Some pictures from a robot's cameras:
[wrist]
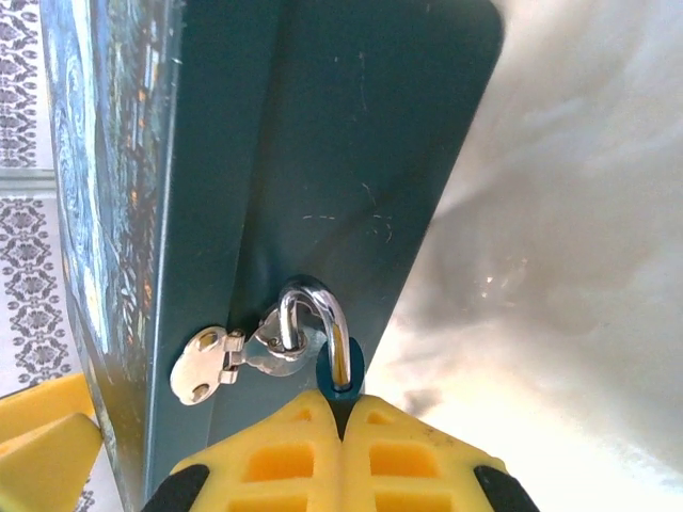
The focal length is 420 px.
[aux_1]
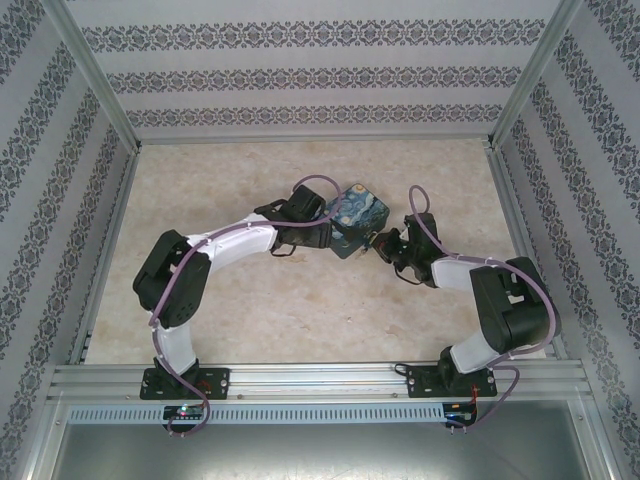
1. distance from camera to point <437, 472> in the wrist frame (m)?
0.066 metres
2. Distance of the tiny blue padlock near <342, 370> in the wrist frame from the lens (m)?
0.090 metres
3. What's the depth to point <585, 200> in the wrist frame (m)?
0.087 metres
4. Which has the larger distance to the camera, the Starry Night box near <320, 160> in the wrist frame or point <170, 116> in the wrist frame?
the Starry Night box near <320, 160> in the wrist frame
